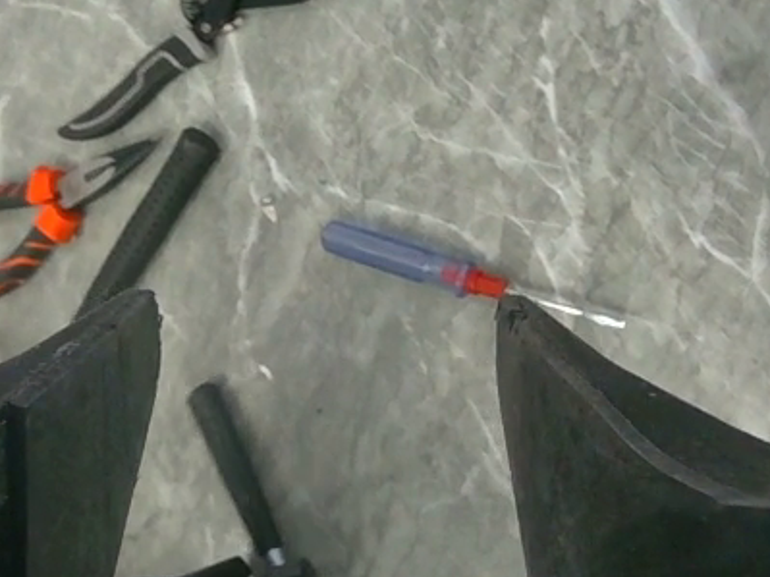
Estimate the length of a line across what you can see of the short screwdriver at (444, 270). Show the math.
True span ≈ 12.7 cm
Edges: (323, 231), (617, 327)
Span in the image = √((617 − 323)² + (327 − 231)²) = 309 px
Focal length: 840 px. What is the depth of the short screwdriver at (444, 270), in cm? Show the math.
Depth = focal length × true span ÷ span in the image = 840 × 12.7 ÷ 309 = 34.5 cm
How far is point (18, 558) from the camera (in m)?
0.088
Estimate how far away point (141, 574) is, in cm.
42.1
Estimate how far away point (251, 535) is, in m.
0.376
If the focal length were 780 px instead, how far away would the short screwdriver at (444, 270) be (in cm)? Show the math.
Depth = focal length × true span ÷ span in the image = 780 × 12.7 ÷ 309 = 32.1 cm
